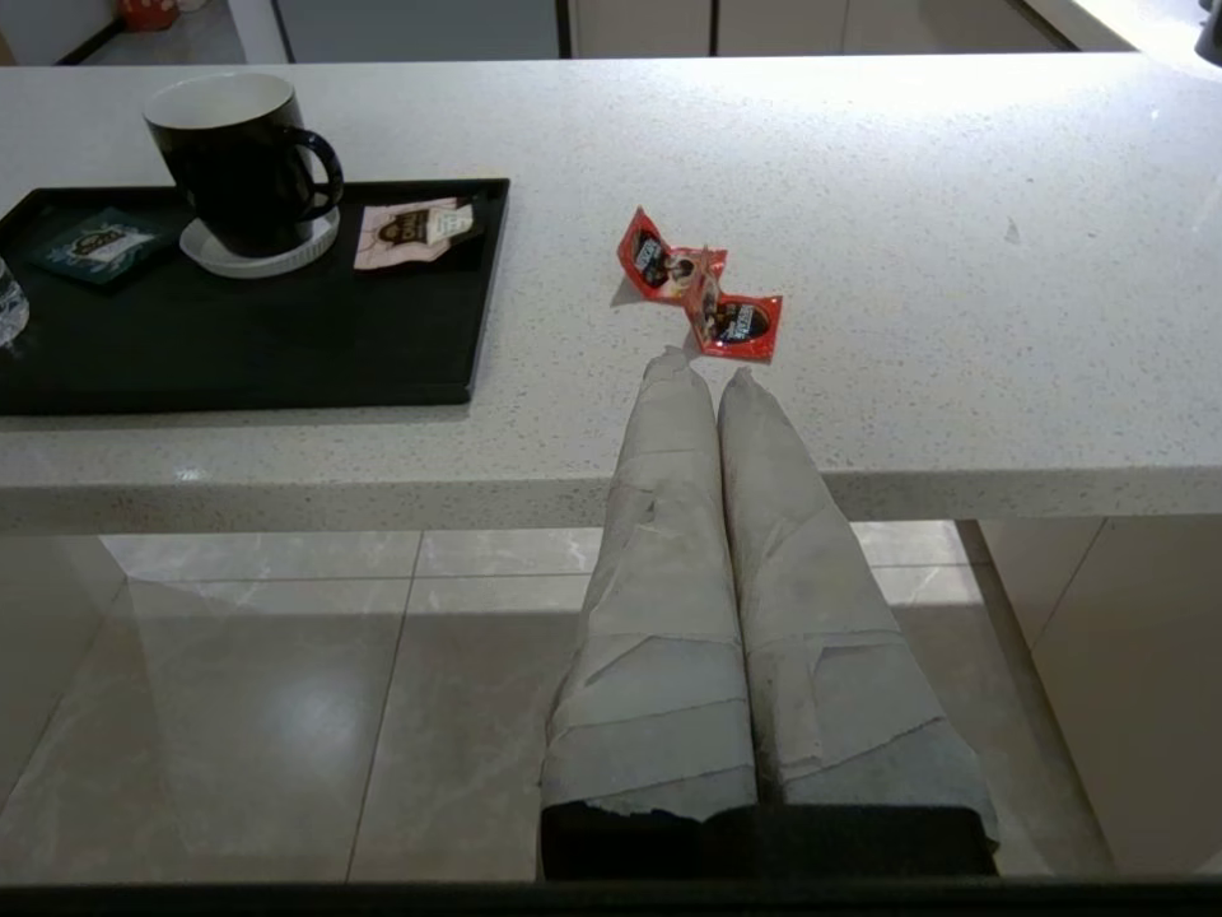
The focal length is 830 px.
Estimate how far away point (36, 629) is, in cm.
128.6
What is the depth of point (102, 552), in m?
1.445
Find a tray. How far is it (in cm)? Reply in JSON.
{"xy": [326, 335], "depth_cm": 49.1}
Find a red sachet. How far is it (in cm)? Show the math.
Position in the image: (733, 320)
Endpoints: (682, 304), (775, 335)
Size in pixels = √((775 − 682)² + (335 − 304)²) = 98 px
Actual size ≈ 6.1 cm
Distance from the camera = focal length × actual size ÷ size in pixels = 830 × 6.1 ÷ 98 = 51.7 cm
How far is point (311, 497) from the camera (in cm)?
41.8
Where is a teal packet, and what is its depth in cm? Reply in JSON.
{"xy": [111, 240], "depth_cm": 56.1}
